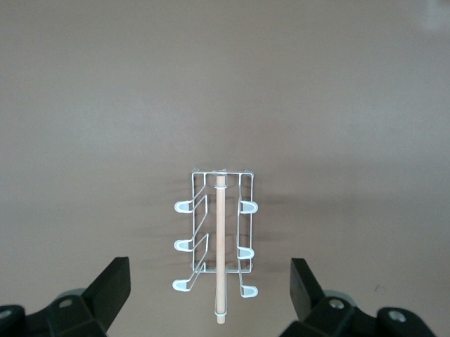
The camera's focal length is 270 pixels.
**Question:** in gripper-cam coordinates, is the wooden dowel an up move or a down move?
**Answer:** down

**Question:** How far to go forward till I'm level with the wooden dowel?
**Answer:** around 10.6 inches

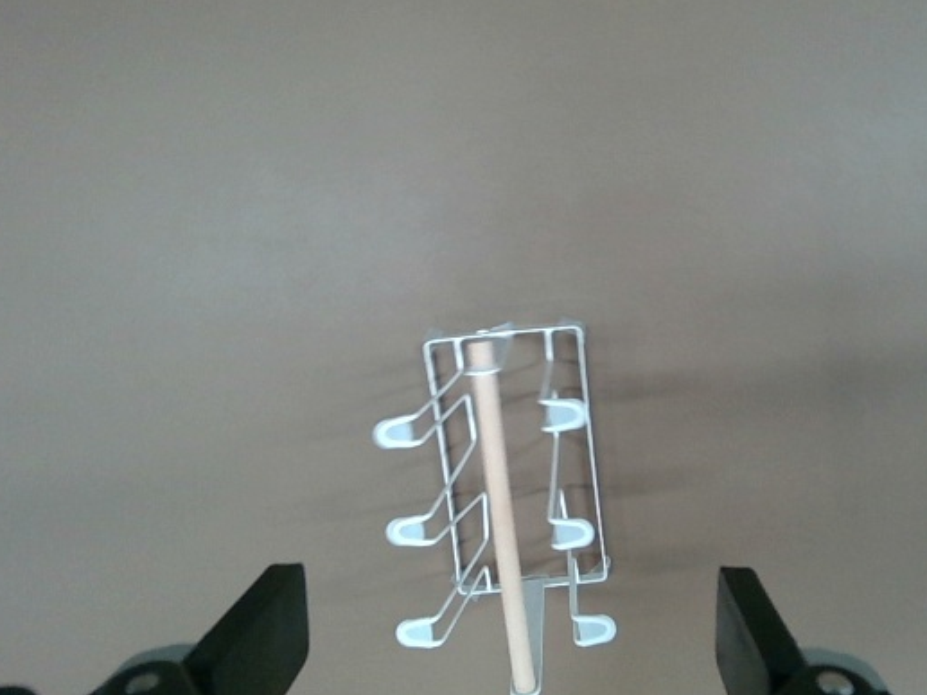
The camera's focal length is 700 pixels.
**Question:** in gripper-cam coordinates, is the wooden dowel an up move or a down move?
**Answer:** up

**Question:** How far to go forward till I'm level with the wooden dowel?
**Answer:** around 10.3 inches

